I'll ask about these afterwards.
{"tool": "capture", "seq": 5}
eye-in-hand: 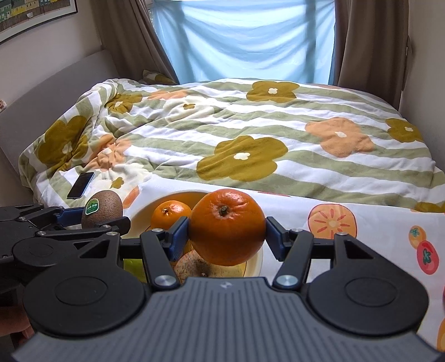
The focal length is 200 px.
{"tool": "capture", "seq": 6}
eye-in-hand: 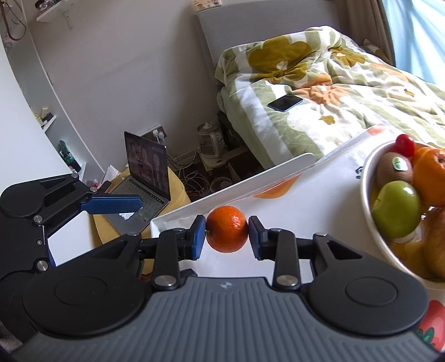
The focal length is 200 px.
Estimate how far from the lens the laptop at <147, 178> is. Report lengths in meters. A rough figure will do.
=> About 0.77m.
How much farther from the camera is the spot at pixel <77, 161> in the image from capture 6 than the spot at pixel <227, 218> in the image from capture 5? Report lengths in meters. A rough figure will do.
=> 0.92m.
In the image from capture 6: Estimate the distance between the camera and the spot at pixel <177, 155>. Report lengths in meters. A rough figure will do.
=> About 1.37m.
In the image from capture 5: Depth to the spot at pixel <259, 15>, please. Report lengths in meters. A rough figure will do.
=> About 1.10m.
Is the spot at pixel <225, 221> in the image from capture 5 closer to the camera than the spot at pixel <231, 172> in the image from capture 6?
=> Yes.
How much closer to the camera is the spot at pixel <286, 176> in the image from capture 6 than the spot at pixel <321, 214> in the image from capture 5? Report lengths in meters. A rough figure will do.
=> 0.07m.
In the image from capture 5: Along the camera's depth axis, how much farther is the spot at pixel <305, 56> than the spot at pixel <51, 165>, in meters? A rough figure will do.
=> About 0.53m.
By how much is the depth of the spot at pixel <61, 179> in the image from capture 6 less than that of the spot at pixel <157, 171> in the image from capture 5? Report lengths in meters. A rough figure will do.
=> 0.57m.
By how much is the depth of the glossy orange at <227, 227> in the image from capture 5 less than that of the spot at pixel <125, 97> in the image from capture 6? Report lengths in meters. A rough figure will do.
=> 0.92m.
